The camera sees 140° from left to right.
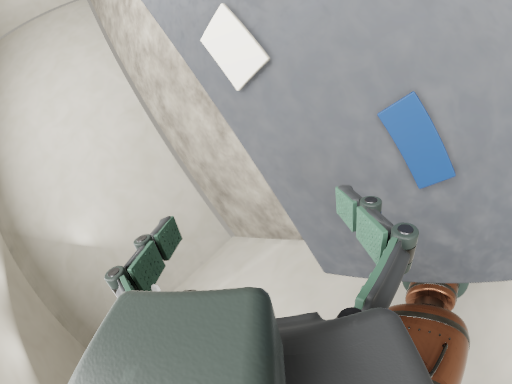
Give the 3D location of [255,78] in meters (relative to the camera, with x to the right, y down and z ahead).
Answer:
(-0.001, -0.191, 0.317)

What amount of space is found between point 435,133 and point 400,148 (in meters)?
0.053

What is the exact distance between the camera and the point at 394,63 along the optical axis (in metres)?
0.169

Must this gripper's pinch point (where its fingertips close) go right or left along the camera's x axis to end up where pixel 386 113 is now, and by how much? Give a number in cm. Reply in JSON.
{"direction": "right", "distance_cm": 16.1}

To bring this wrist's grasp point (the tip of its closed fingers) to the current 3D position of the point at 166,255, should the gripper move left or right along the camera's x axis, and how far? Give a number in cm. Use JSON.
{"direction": "left", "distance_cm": 6.8}

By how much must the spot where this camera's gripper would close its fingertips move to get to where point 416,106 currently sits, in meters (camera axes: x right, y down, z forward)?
(0.185, -0.117, 0.004)

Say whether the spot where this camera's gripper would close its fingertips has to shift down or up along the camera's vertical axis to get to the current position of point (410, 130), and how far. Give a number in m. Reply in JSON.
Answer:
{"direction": "up", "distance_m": 0.094}

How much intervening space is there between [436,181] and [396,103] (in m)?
0.115

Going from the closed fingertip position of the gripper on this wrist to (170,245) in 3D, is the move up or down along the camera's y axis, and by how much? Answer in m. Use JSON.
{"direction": "down", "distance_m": 0.024}

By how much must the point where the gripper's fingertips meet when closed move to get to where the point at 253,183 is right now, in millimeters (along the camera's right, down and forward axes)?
(-23, -101, 1850)

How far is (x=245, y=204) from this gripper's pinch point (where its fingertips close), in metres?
2.224

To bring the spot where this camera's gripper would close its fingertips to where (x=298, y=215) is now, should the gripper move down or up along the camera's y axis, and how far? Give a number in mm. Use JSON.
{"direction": "down", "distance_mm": 34}

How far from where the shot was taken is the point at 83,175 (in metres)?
2.297

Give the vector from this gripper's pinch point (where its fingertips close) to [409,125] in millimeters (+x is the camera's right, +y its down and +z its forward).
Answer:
(186, -99, 24)

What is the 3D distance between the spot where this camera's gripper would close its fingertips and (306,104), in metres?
0.205

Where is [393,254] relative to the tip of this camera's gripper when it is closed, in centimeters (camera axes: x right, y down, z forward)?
(6.3, 0.9, -9.5)

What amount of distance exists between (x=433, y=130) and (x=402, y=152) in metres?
0.054

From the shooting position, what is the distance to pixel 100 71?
8.191ft

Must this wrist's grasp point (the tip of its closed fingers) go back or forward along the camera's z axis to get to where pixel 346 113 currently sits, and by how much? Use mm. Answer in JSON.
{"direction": "forward", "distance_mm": 82}

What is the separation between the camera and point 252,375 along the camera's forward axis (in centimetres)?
1.7
